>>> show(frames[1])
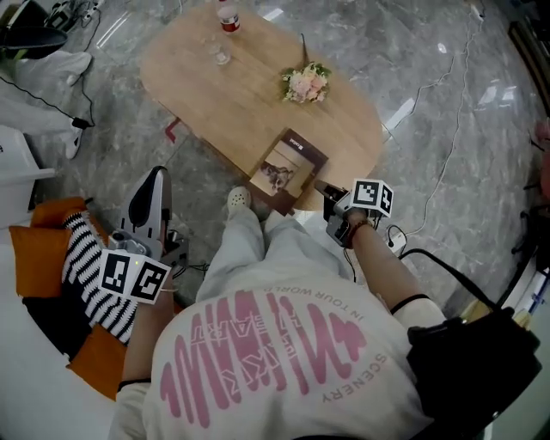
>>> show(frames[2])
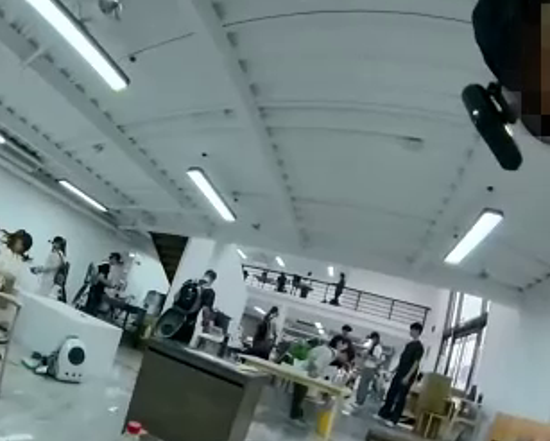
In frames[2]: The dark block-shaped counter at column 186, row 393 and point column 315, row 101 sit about 2.3 m from each other.
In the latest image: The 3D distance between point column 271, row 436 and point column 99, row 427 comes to 1.6 m.
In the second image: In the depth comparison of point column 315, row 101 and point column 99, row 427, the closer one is point column 99, row 427.
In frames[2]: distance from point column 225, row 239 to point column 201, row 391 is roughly 3.1 m
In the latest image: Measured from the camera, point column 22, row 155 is 3.3 m away.
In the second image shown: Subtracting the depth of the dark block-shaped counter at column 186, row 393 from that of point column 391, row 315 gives 2.8 m.
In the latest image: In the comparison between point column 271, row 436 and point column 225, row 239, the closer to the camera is point column 271, row 436.
